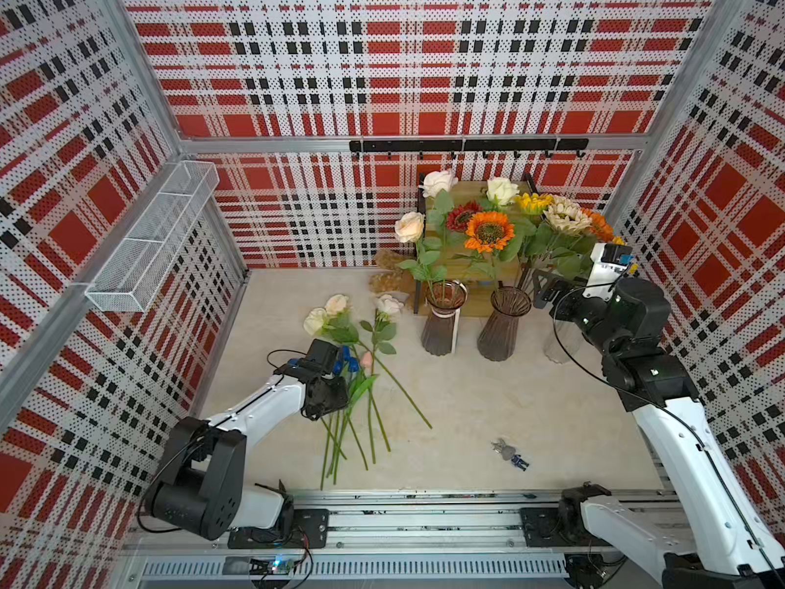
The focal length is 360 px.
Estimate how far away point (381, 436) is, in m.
0.878
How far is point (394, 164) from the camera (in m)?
0.986
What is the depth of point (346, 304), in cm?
110.7
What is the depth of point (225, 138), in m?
0.916
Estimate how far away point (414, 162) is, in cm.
98.5
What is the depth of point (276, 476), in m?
0.826
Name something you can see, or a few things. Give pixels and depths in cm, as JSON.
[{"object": "pale pink rose flower", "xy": [439, 184], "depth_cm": 79.6}, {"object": "white rose flower", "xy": [502, 191], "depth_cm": 80.1}, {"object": "large cream sunflower", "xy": [564, 213], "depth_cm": 75.4}, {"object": "red gerbera flower", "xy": [457, 217], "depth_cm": 79.2}, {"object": "wooden two-tier shelf", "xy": [472, 239], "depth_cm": 70.5}, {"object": "dark ribbed glass vase", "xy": [499, 334], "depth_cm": 93.5}]
